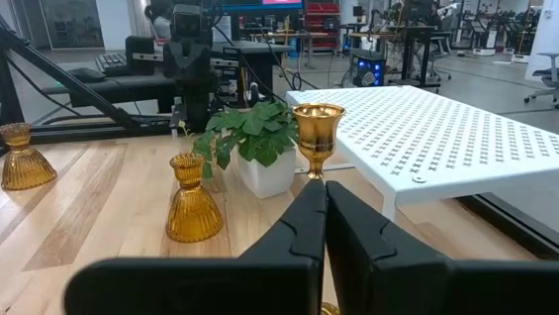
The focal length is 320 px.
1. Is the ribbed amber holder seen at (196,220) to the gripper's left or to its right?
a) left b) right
a) left
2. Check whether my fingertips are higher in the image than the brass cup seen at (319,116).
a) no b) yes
a) no
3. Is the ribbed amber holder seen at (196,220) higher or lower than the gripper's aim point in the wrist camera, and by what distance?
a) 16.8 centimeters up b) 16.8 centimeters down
b) 16.8 centimeters down
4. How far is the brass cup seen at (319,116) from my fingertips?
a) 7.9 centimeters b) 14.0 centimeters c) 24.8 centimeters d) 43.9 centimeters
a) 7.9 centimeters
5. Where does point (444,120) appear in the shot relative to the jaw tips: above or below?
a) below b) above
b) above
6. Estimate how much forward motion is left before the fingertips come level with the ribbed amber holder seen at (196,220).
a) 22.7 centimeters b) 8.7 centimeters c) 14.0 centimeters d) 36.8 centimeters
a) 22.7 centimeters
